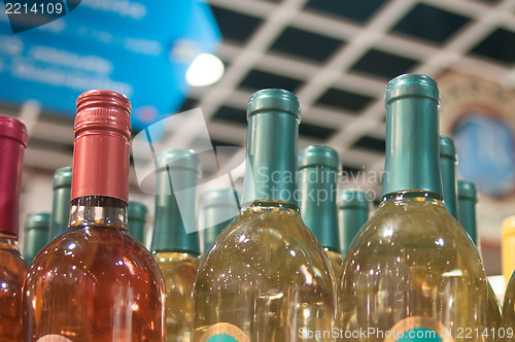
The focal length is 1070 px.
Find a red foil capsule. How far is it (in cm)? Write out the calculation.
Pixel: (94, 140)
Edges: (99, 195), (104, 91)
Span in pixels = √((104 - 99)² + (195 - 91)²) = 104 px
True span ≈ 5.7 cm
Distance = focal length · true span / span in pixels = 1070 · 5.7 / 104 = 58.6 cm
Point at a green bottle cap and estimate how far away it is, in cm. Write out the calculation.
Pixel: (412, 135)
Edges: (412, 74), (412, 189)
Span in pixels = 189 - 74 = 115 px
True span ≈ 6.3 cm
Distance = focal length · true span / span in pixels = 1070 · 6.3 / 115 = 58.6 cm
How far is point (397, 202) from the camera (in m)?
0.600
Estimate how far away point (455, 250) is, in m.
0.583
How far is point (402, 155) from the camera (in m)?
0.588
